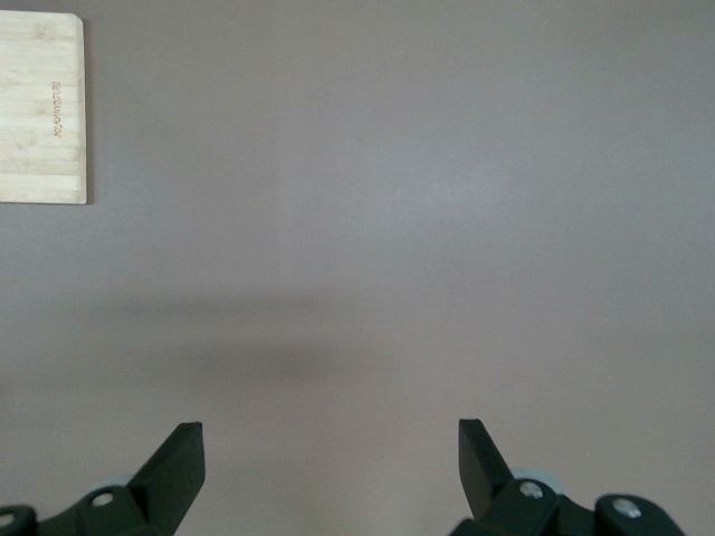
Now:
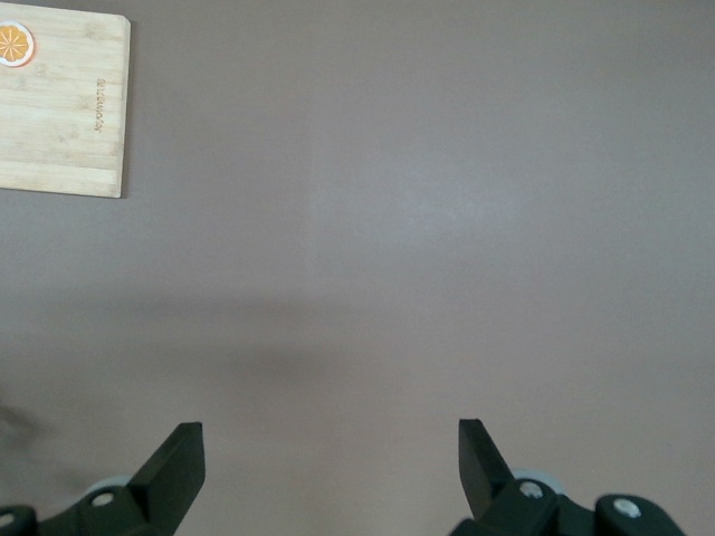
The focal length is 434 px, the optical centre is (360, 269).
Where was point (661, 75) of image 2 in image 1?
[639, 40]
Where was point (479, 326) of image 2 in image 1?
[464, 313]
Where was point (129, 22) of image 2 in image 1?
[80, 21]
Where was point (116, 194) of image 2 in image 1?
[82, 201]
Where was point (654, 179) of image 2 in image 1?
[636, 150]
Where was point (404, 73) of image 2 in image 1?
[370, 55]
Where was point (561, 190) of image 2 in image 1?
[540, 167]
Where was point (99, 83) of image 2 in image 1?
[55, 86]
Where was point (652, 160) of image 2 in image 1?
[634, 130]
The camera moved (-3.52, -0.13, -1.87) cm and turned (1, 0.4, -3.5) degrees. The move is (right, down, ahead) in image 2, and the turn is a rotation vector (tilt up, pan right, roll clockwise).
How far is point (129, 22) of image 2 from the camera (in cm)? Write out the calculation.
Same point in image 1: (80, 21)
Lens distortion: small
Corrected for the turn = (80, 21) rotated by (-1, -0.4, 3.5) degrees = (94, 13)
Parallax in x = 94 - 129 = -35 px
Pixels from centre = 94 - 360 = -266 px
Depth = (focal length * move right - pixels from centre * move ahead) / parallax = (434 * (-3.52) - (-266) * (-1.87)) / (-35) = (-1527.68 - 497.42) / (-35) = -2025.1 / (-35) = 57.9 cm
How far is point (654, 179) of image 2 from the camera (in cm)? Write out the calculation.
Same point in image 1: (636, 150)
Lens distortion: small
Corrected for the turn = (636, 150) rotated by (-1, -0.4, 3.5) degrees = (637, 175)
Parallax in x = 637 - 654 = -17 px
Pixels from centre = 637 - 360 = 277 px
Depth = (focal length * move right - pixels from centre * move ahead) / parallax = (434 * (-3.52) - 277 * (-1.87)) / (-17) = (-1527.68 - (-517.99)) / (-17) = -1009.69 / (-17) = 59.4 cm
